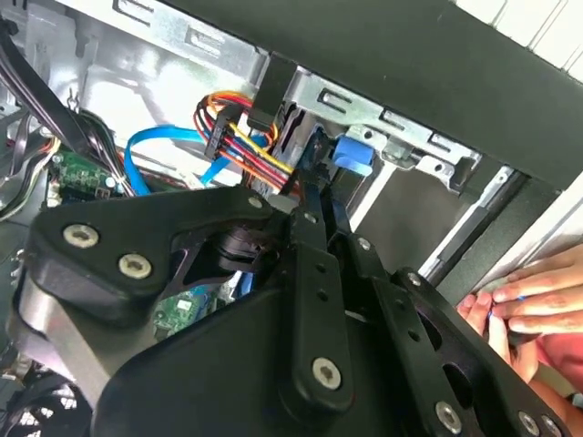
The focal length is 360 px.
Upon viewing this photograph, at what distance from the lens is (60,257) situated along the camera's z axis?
0.06 metres

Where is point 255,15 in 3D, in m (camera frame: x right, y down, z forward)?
(-0.010, -0.061, 0.109)

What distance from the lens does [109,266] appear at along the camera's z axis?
0.07 meters

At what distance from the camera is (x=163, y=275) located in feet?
0.23

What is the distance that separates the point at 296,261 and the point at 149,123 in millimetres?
254

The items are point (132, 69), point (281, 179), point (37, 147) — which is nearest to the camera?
point (281, 179)

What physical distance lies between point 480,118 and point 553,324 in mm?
340

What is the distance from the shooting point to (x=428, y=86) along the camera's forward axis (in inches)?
4.84

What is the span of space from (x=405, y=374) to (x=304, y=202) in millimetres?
71

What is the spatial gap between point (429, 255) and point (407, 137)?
65mm

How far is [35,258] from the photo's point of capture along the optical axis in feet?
0.21

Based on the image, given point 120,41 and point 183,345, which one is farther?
point 120,41

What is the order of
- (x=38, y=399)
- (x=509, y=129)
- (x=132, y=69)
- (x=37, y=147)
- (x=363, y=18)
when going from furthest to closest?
1. (x=38, y=399)
2. (x=132, y=69)
3. (x=37, y=147)
4. (x=509, y=129)
5. (x=363, y=18)

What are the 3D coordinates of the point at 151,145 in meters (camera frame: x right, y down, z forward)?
(-0.117, -0.061, 0.305)

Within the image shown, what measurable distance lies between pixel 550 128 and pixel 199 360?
0.15m

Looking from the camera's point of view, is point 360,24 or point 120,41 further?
point 120,41

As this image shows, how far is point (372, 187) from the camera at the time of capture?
0.535ft

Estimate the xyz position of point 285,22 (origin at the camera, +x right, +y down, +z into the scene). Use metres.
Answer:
(-0.001, -0.060, 0.110)

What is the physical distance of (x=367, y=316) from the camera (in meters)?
0.10

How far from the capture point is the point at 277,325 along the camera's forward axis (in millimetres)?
77

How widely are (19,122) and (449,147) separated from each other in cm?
24.1

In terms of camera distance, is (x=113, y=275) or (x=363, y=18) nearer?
(x=113, y=275)

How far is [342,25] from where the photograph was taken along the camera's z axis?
111 mm
